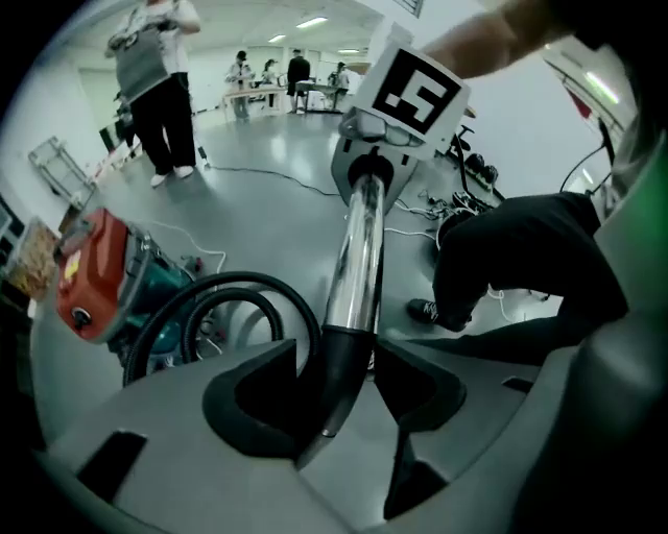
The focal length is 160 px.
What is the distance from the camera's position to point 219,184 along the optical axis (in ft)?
2.781

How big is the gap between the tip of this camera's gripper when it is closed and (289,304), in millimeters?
488

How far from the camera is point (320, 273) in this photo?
642 mm

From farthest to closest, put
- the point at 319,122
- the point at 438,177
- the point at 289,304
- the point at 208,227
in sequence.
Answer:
the point at 319,122 > the point at 438,177 > the point at 208,227 > the point at 289,304

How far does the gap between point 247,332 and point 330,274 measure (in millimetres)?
378

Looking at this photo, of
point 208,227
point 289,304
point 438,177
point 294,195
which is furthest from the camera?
point 438,177

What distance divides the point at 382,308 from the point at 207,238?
0.855 meters

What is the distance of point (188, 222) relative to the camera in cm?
65.8

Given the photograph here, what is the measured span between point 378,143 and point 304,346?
1.824 feet

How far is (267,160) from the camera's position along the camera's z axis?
3.523 ft

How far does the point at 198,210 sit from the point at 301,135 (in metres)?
1.460

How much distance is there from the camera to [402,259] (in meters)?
0.758

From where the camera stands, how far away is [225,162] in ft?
3.295

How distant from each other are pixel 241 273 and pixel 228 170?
38.60 inches

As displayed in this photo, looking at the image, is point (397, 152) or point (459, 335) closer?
point (397, 152)

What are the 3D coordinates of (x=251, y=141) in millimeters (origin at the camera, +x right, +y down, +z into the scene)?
(-853, -1268, 1270)

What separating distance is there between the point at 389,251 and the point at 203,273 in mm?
859

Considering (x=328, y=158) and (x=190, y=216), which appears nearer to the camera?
(x=190, y=216)

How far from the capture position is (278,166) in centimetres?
103.6

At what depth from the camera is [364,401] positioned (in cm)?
42.0

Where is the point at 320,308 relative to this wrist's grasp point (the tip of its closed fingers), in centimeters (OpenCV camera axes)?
(-5.6, 11.0, 46.1)

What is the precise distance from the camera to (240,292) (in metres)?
0.422

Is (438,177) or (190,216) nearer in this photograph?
(190,216)

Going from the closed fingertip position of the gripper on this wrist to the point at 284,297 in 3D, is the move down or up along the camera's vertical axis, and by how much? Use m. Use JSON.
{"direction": "down", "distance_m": 0.072}

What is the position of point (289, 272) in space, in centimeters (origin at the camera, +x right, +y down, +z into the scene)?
(-17.8, 3.5, 62.1)

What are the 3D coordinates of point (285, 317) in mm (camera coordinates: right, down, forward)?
(-171, 190, 529)

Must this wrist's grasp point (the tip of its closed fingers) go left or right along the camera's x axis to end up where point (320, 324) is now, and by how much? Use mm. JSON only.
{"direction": "left", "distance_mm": 54}
